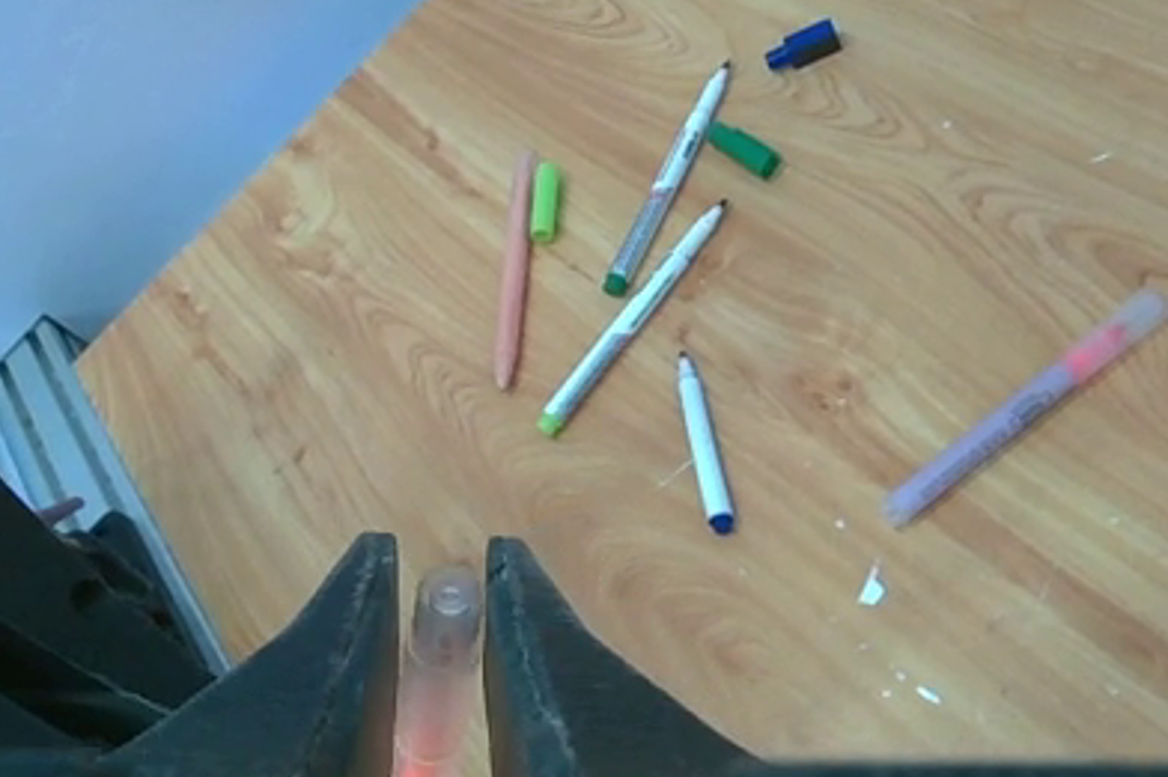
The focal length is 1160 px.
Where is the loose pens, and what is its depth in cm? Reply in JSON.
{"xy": [633, 311], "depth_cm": 51.5}
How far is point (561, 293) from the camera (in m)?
0.56
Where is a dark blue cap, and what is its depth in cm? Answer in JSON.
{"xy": [803, 43], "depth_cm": 53.4}
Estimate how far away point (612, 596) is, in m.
0.46
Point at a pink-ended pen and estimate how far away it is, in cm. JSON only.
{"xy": [1023, 412], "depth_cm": 40.2}
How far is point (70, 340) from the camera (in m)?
0.79
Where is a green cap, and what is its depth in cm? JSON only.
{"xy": [743, 156], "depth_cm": 52.6}
